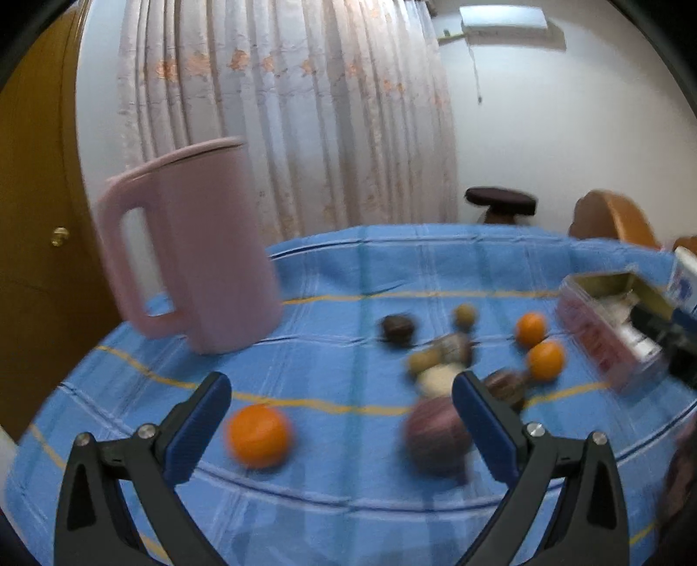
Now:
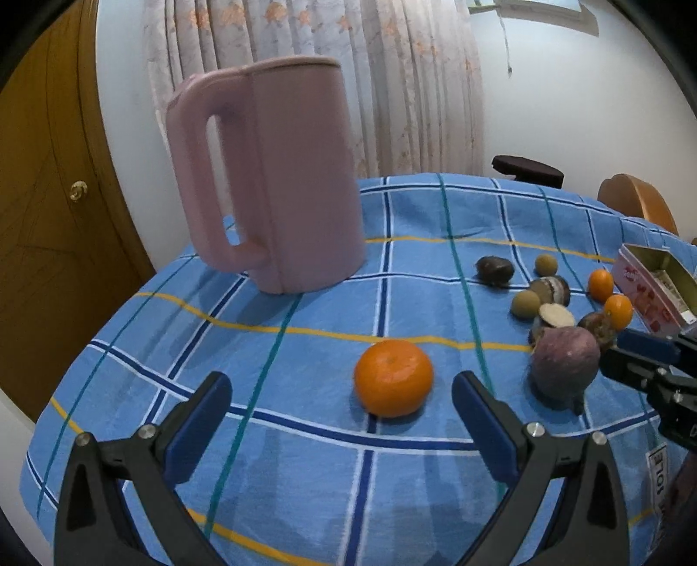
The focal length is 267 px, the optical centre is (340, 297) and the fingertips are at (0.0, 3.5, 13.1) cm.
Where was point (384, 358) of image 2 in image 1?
[247, 420]
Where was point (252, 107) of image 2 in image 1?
[160, 199]
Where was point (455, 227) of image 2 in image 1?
[371, 284]
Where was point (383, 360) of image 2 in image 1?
[245, 422]
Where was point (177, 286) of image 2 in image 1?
[129, 342]
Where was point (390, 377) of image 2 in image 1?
[247, 436]
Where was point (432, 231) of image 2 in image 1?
[348, 289]
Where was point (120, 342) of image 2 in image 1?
[81, 386]
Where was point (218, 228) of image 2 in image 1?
[139, 305]
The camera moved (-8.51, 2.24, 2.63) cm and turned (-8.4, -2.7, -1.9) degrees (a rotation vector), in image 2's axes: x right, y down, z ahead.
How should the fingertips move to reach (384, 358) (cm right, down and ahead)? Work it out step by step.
In image 1: (247, 420)
Lens distortion: too large to triangulate
Depth ≈ 14.5 cm
Right of the camera = (x - centre x) × depth / focal length = (384 - 340) × 14.5 / 267 = 2.4 cm
Down from the camera = (y - centre y) × depth / focal length = (358 - 297) × 14.5 / 267 = 3.3 cm
Offset = (right, down, depth) - fingertips = (2.4, 3.3, 14.5) - (0.0, 3.5, 13.1) = (2.4, -0.2, 1.4) cm
Between the fingers? maybe
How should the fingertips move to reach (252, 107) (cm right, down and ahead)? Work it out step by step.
In image 1: (160, 199)
Lens distortion: too large to triangulate
Depth ≈ 15.1 cm
Right of the camera ≈ -6.4 cm
Down from the camera ≈ -14.0 cm
Offset = (right, down, depth) - fingertips = (-6.4, -14.0, 15.1) - (0.0, 3.5, 13.1) = (-6.4, -17.5, 2.0) cm
Between the fingers? no
